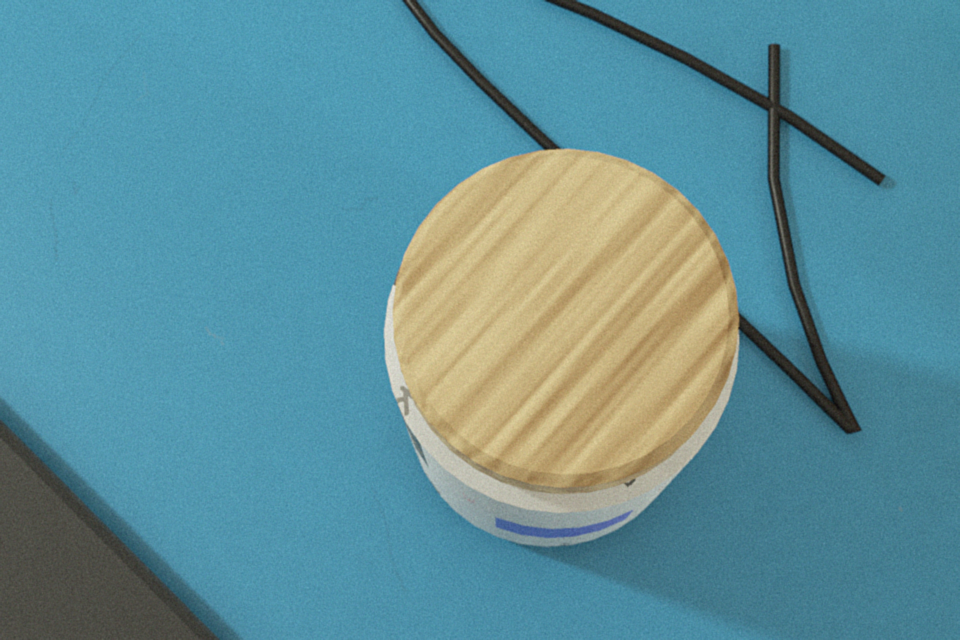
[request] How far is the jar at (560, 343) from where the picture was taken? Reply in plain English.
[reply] Approximately 0.283 meters.
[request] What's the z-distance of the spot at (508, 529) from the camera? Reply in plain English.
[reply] 0.350 meters from the camera.
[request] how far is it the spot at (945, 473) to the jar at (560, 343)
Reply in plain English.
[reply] Somewhere around 0.145 meters.
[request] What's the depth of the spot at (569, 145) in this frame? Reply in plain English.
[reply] That's 0.405 meters.
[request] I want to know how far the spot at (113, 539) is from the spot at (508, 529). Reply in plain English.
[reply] approx 0.094 meters
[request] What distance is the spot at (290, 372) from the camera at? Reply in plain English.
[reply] 0.394 meters.
